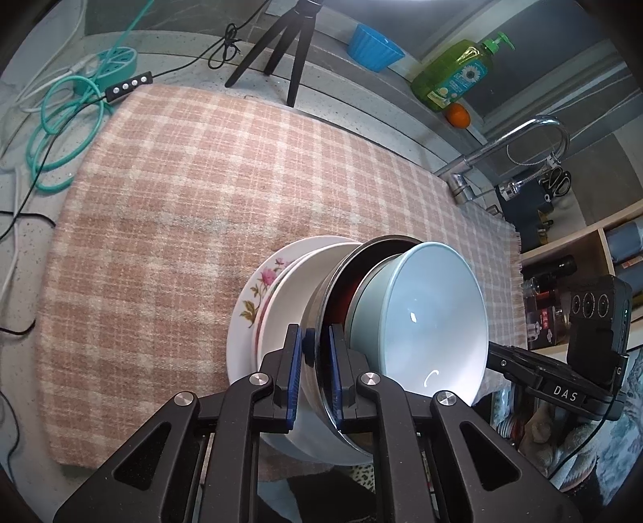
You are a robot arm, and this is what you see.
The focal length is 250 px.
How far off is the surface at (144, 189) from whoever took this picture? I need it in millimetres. 172 millimetres
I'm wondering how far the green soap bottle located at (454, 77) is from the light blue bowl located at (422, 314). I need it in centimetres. 51.2 centimetres
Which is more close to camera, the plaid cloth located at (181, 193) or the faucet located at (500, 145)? The plaid cloth
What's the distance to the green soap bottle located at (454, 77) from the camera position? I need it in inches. 13.2 inches
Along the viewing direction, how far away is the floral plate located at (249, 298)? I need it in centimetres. 17.0 centimetres
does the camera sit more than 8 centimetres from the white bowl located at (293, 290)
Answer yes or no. Yes
